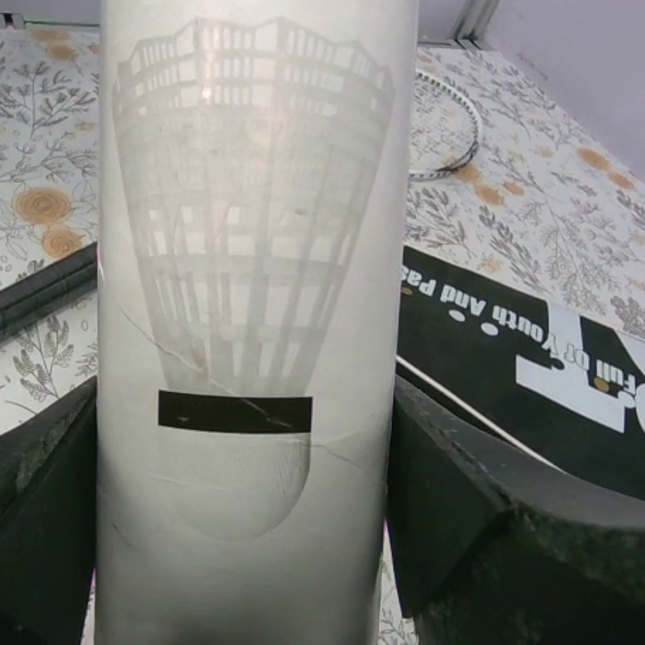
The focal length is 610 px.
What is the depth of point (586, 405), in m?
0.410
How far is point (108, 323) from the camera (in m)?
0.111
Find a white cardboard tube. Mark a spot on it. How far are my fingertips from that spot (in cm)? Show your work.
Where the fingertips would meet: pixel (243, 388), depth ≈ 14.9 cm
White cardboard tube: pixel (259, 54), depth ≈ 9.5 cm
Ahead = object depth − fingertip depth = 9.5 − 14.9 = -5.4 cm
Right of the fingertips ≈ 0.3 cm
Down from the fingertips ≈ -5.9 cm
Straight-line distance = √(ahead² + right² + down²) = √((-5.4)² + 0.3² + (-5.9)²) = 8.0 cm
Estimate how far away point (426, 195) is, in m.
0.563
